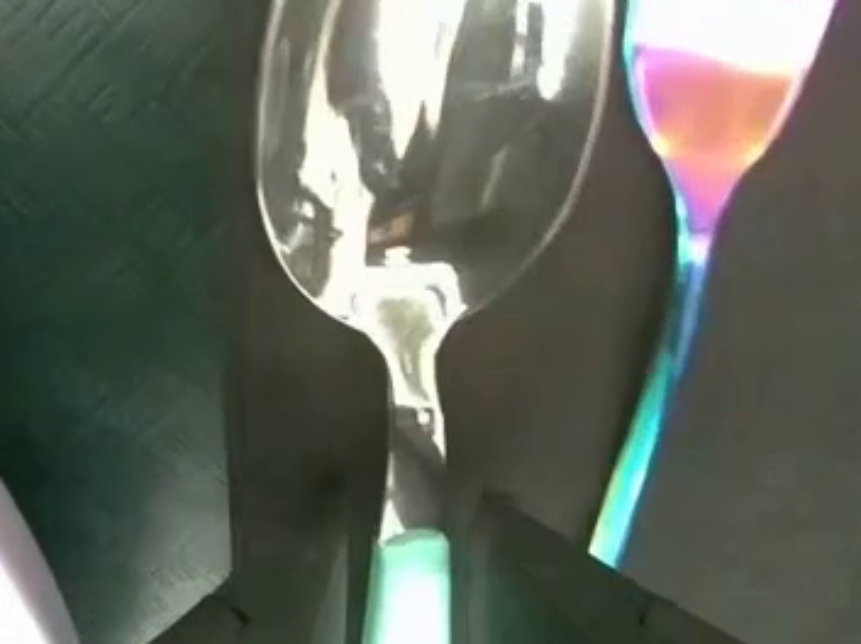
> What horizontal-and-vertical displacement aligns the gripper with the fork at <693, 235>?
0.037 meters right / 0.038 meters up
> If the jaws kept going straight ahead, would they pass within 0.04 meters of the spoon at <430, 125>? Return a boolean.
false
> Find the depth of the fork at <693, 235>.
0.104 meters
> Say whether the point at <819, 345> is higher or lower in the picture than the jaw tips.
higher
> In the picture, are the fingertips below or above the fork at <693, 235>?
below
